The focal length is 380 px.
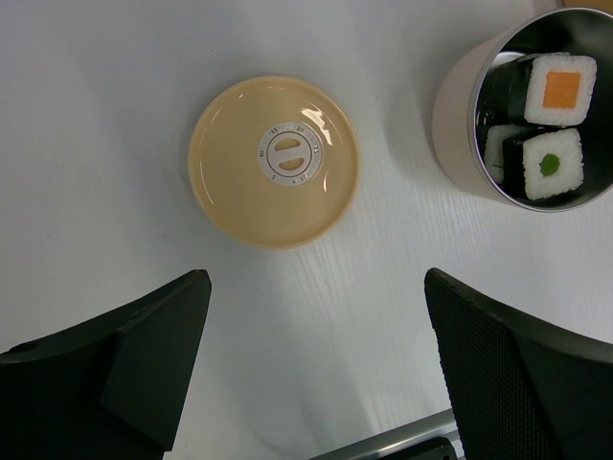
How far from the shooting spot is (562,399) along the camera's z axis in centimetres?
6.4

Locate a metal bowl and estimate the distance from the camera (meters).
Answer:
(450,115), 0.238 meters

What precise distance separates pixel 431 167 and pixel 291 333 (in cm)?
16.6

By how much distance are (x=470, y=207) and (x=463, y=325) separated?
7.89 inches

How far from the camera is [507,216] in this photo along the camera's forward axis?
0.29 meters

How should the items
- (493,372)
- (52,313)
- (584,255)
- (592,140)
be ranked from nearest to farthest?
(493,372)
(592,140)
(52,313)
(584,255)

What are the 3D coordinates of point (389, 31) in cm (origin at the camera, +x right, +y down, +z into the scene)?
(5.3, -13.6, 25.3)

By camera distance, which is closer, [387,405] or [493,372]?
[493,372]

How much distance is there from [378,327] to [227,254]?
13.3 centimetres

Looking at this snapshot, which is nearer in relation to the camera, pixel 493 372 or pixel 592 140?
pixel 493 372

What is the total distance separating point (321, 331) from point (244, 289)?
6.9cm

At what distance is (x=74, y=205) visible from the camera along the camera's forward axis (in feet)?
0.83

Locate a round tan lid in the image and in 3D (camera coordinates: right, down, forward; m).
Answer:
(274, 162), at (-0.025, -0.046, 0.254)

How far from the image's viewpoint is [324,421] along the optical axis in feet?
1.03

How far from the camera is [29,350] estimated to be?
73 mm

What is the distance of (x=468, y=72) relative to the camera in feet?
0.74

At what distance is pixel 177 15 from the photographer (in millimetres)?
235

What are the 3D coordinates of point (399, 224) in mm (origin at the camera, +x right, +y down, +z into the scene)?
(67, -4, 283)

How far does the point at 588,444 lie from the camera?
2.42 inches
